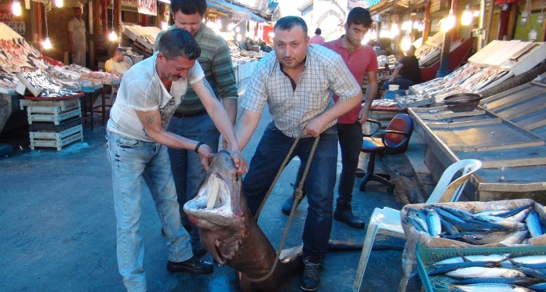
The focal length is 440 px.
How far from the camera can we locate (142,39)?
46.9 ft

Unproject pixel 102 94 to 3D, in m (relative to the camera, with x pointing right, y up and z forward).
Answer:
(-3.58, 1.07, 9.29)

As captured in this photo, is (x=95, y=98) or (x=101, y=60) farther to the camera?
(x=101, y=60)

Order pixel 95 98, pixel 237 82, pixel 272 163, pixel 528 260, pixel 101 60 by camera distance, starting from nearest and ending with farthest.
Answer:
pixel 528 260
pixel 272 163
pixel 95 98
pixel 101 60
pixel 237 82

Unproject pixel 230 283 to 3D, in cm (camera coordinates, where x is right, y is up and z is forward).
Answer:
(-35, -113, 365)

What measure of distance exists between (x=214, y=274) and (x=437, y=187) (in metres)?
2.04

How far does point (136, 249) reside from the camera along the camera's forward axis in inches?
126

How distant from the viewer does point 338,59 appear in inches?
136

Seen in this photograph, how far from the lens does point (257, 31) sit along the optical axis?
128ft

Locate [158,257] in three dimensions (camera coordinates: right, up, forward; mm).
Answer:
(-1051, -1021, 4051)

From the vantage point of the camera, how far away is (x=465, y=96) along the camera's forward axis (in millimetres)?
6805

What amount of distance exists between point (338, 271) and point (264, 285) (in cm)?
84

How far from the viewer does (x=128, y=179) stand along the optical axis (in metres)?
3.13

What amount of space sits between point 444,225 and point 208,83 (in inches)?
83.0

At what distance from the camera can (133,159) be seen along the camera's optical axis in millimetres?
3146

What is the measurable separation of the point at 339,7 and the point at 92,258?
67.1 metres

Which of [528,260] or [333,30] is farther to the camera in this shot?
[333,30]

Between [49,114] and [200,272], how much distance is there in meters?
4.90

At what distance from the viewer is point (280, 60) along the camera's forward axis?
131 inches

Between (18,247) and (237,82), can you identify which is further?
(237,82)

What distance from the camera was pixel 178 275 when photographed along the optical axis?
148 inches

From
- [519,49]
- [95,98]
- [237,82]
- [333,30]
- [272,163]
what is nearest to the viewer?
[272,163]

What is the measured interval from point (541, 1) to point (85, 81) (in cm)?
944
